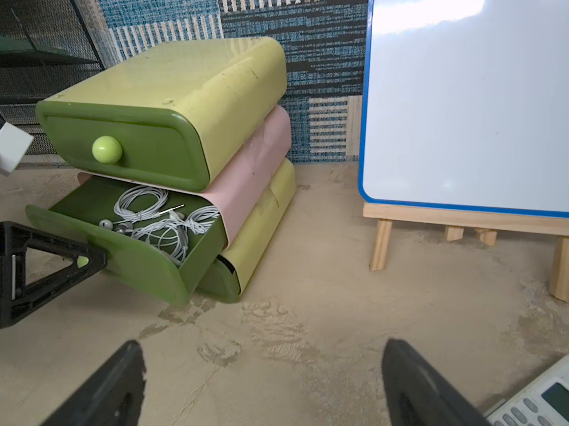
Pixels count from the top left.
**If the gripper closed right now aiming at the white calculator, on which side of the white calculator, from the camera's view, would the gripper close, left or right?**
left

**Splitting the photo into two halves along a vertical line through the gripper, is the white calculator missing from the left or right part?**
left

